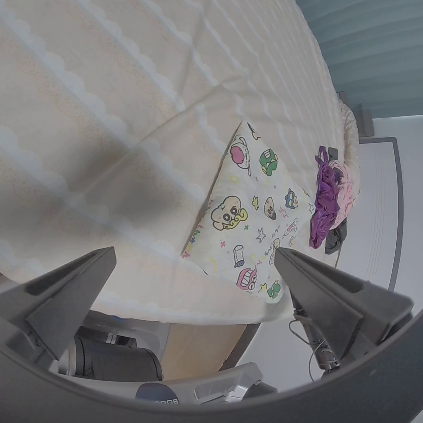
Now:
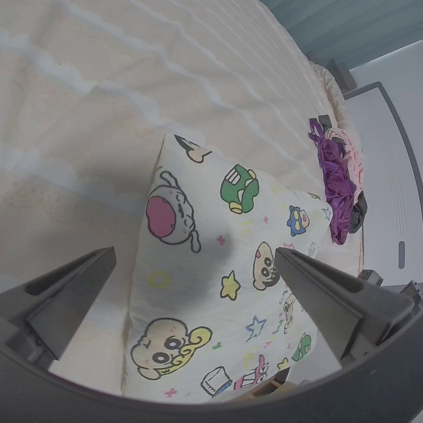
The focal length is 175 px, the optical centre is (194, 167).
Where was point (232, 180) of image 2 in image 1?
[266, 155]
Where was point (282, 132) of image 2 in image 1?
[296, 146]
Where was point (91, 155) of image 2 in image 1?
[213, 117]
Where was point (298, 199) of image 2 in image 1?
[295, 188]
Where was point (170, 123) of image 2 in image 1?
[244, 116]
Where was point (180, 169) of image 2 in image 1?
[247, 139]
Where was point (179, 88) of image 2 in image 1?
[251, 98]
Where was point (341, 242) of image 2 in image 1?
[315, 246]
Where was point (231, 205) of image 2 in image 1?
[262, 167]
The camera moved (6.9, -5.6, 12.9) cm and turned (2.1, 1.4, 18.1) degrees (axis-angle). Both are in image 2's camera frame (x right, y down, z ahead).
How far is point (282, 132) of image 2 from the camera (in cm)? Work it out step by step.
Same point in image 1: (296, 146)
Lens distortion: too large to triangulate
Estimated depth ≈ 29.8 cm
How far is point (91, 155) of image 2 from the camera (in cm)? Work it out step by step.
Same point in image 1: (213, 117)
Lens distortion: too large to triangulate
Estimated depth ≈ 10.9 cm
